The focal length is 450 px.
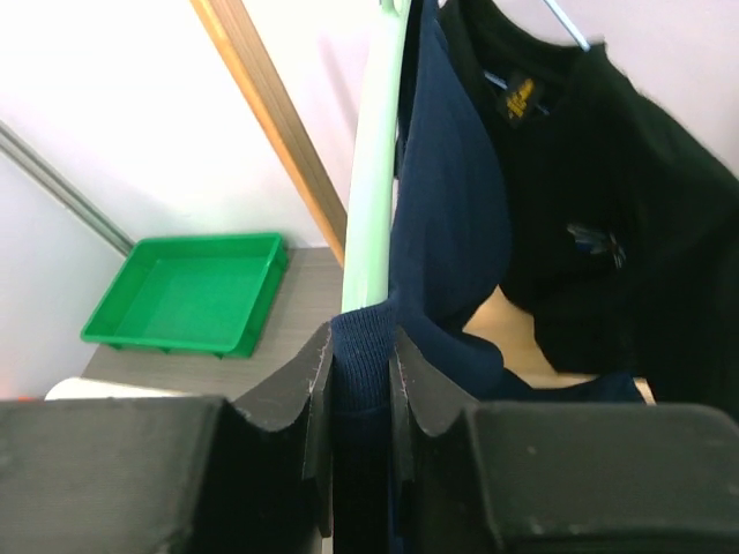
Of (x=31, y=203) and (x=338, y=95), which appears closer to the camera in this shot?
(x=338, y=95)

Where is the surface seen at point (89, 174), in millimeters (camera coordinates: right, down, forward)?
(-528, -191, 838)

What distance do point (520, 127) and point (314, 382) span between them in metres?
0.337

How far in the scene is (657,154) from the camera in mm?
245

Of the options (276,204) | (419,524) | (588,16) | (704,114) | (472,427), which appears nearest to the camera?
(472,427)

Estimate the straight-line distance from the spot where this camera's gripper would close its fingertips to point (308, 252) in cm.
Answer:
75.1

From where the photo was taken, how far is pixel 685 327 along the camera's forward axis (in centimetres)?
29.2

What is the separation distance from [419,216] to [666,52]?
48.9 centimetres

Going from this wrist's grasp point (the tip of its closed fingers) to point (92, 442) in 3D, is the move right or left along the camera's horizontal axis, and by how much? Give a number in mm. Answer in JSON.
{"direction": "left", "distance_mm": 17}

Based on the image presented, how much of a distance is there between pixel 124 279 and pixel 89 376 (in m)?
0.202

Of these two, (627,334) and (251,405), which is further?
(627,334)

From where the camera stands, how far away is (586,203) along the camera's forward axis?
37.9 cm

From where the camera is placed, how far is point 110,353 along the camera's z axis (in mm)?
886

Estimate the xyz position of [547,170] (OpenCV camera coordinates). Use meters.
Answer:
(0.147, -0.088, 0.374)

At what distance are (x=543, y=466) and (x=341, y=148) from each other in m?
0.685

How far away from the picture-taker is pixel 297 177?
19.17 inches

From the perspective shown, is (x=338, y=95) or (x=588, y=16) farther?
(x=338, y=95)

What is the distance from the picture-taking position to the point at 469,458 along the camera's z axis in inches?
1.39

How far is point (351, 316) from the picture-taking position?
0.112 m

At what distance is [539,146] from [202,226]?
72.9cm

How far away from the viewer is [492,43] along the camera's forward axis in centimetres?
37.6

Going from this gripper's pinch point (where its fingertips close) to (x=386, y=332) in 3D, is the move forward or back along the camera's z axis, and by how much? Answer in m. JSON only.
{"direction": "back", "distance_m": 0.036}

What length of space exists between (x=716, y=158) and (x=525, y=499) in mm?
282

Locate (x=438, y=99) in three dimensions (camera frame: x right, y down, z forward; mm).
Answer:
(29, -77, 197)

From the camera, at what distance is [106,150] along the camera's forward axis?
2.540ft

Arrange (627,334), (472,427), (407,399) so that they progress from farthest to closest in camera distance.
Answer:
(627,334) → (407,399) → (472,427)

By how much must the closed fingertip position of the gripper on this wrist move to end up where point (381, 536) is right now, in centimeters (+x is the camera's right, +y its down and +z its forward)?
(0.5, 4.1, -4.7)
